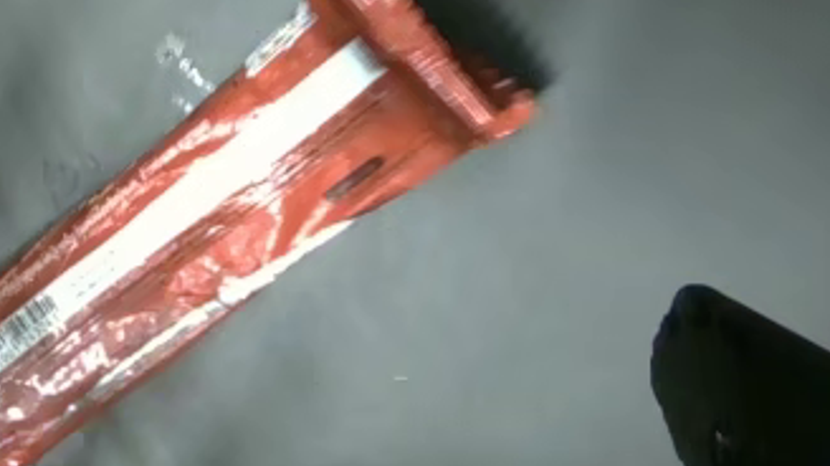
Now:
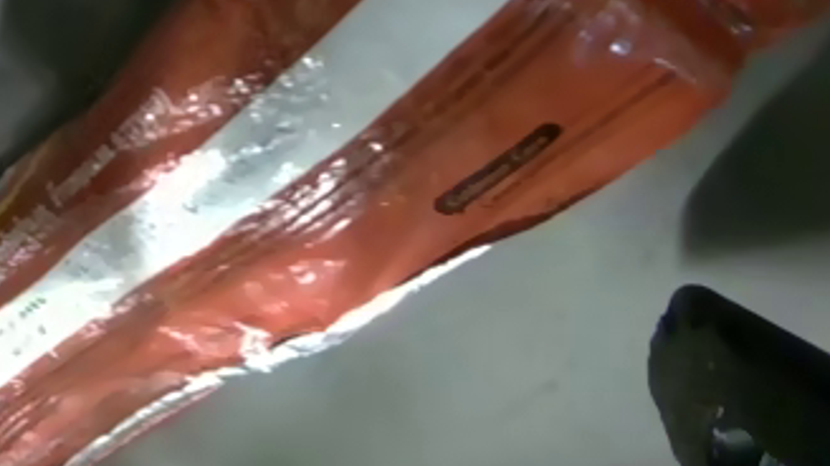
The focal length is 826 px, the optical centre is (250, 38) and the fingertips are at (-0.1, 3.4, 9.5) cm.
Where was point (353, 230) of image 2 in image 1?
[283, 206]
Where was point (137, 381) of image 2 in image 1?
[157, 313]
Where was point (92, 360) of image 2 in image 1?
[134, 294]
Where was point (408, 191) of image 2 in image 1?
[311, 186]
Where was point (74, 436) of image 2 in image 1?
[111, 359]
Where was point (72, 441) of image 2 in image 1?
[108, 364]
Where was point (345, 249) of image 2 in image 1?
[278, 217]
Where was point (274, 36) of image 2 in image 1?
[260, 99]
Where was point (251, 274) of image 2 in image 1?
[230, 232]
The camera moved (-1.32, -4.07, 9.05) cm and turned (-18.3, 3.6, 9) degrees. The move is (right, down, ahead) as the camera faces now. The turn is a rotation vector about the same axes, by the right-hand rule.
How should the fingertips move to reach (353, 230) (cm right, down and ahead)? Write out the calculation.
Same point in image 1: (283, 206)
Lens distortion: small
With the camera's turn undone = (283, 206) rotated by (18.3, -3.6, -9) degrees = (236, -63)
Shift in y = -63 - 230 = -293 px
Pixels from centre = -63 - 38 = -101 px
Depth = (focal length * move down - pixels from centre * move ahead) / shift = (826 * (-4.07) - (-101) * 9.05) / (-293) = (-3361.82 - (-914.05)) / (-293) = -2447.77 / (-293) = 8.4 cm
Right of the camera = (x - centre x) * depth / focal length = (353 - 250) * 8.4 / 826 = 1.0 cm
Down from the camera = (y - centre y) * depth / focal length = (230 - 38) * 8.4 / 826 = 2.0 cm
Offset = (right, down, depth) - fingertips = (1.0, 2.0, 8.4) - (-0.1, 3.4, 9.5) = (1.1, -1.4, -1.1) cm
Between the fingers? maybe
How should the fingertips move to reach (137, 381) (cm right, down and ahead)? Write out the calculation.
Same point in image 1: (157, 313)
Lens distortion: small
With the camera's turn undone = (157, 313) rotated by (18.3, -3.6, -9) degrees = (132, 56)
Shift in y = 56 - 381 = -325 px
Pixels from centre = 56 - 38 = 18 px
Depth = (focal length * move down - pixels from centre * move ahead) / shift = (826 * (-4.07) - 18 * 9.05) / (-325) = (-3361.82 - 162.9) / (-325) = -3524.72 / (-325) = 10.8 cm
Right of the camera = (x - centre x) * depth / focal length = (137 - 250) * 10.8 / 826 = -1.5 cm
Down from the camera = (y - centre y) * depth / focal length = (381 - 38) * 10.8 / 826 = 4.5 cm
Offset = (right, down, depth) - fingertips = (-1.5, 4.5, 10.8) - (-0.1, 3.4, 9.5) = (-1.4, 1.1, 1.3) cm
Between the fingers? maybe
